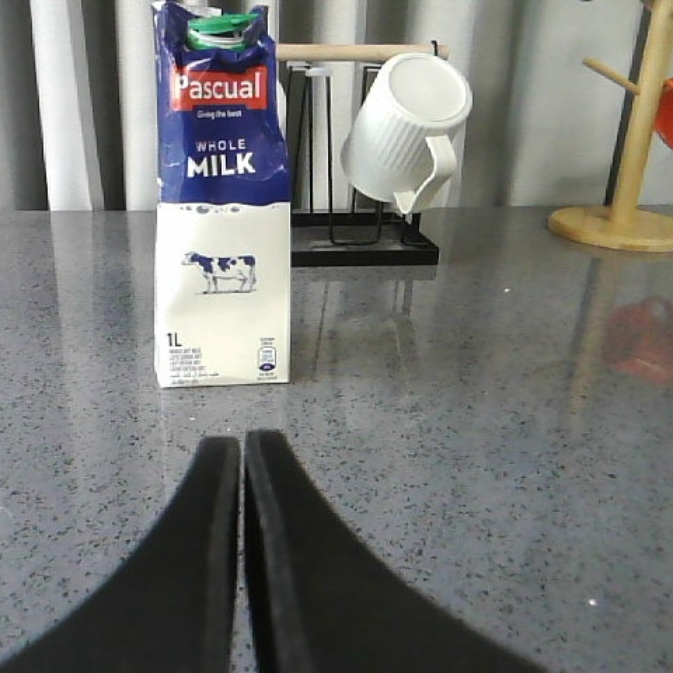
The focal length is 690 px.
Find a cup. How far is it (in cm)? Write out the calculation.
Position in the image: (398, 154)
Endpoints: (361, 105), (453, 151)
Apparent size = √((453 − 361)² + (151 − 105)²) = 103 px
Physical size ≈ 8.3 cm
Depth = focal length × physical size / apparent size = 690 × 8.3 / 103 = 55.6 cm
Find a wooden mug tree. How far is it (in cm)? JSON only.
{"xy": [619, 225], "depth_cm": 67.9}
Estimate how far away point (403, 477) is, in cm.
31.7
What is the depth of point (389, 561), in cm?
26.8
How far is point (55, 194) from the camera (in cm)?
74.3
